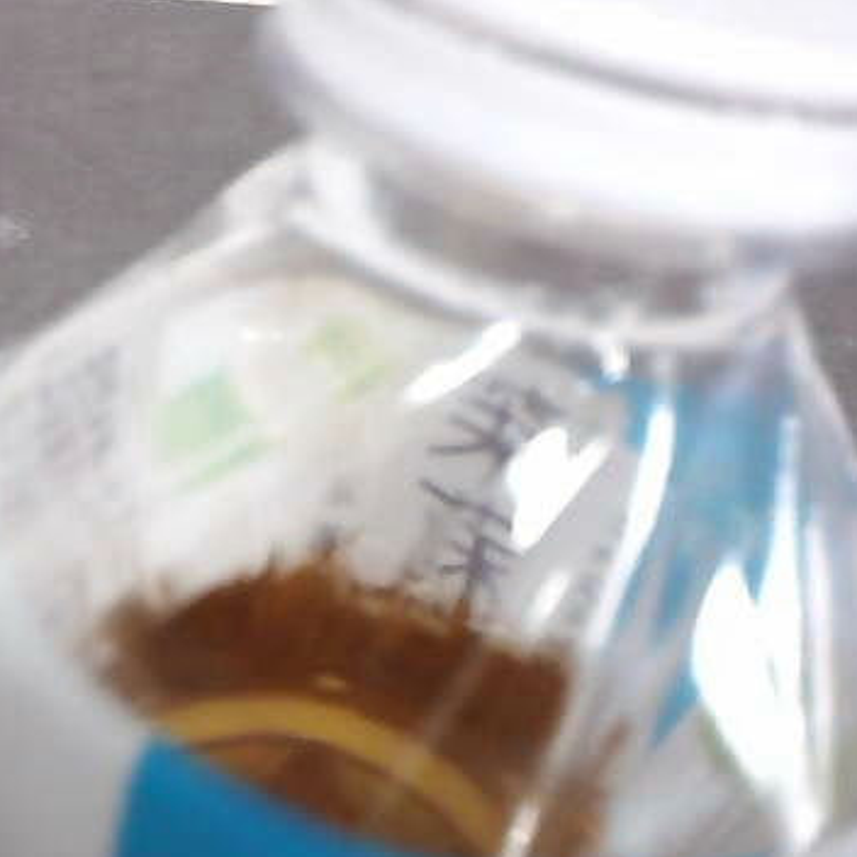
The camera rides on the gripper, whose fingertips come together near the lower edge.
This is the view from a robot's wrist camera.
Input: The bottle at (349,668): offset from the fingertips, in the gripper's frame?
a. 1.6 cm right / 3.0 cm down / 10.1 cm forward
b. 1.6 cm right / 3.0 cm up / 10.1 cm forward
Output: a. 1.6 cm right / 3.0 cm down / 10.1 cm forward
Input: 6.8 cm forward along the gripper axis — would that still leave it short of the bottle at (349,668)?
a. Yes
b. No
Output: a. Yes
